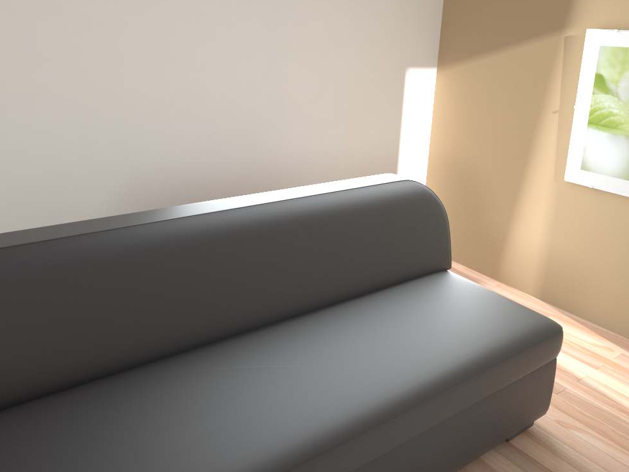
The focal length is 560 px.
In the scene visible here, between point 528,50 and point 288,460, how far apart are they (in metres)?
2.64

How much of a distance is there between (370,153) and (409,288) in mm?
1402

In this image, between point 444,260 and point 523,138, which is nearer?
point 444,260

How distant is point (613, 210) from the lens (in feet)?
9.61

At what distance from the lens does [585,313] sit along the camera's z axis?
3181 mm

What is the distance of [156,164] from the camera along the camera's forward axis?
2.72 meters

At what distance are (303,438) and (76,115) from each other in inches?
67.3

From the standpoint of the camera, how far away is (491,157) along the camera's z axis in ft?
11.4

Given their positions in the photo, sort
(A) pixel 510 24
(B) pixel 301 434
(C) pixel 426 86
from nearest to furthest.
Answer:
1. (B) pixel 301 434
2. (A) pixel 510 24
3. (C) pixel 426 86

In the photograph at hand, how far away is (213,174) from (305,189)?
770 mm

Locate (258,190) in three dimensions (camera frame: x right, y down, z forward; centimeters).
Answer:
(-31, -25, 312)

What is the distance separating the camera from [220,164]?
2.93 m

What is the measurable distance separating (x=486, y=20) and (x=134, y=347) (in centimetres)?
275

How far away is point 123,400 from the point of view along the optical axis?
1.62 metres

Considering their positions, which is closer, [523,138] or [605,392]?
[605,392]

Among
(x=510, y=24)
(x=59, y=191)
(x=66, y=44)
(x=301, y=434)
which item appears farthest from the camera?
(x=510, y=24)

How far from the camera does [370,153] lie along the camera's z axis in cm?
354

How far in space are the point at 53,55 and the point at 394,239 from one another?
1625 millimetres

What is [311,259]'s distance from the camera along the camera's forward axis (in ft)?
7.04

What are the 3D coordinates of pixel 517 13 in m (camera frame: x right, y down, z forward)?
(1.17, -1.28, 3.12)

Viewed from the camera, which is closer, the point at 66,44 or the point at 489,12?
the point at 66,44

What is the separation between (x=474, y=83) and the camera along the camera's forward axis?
11.3ft

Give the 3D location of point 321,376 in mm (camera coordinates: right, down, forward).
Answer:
(21, 419, 1765)
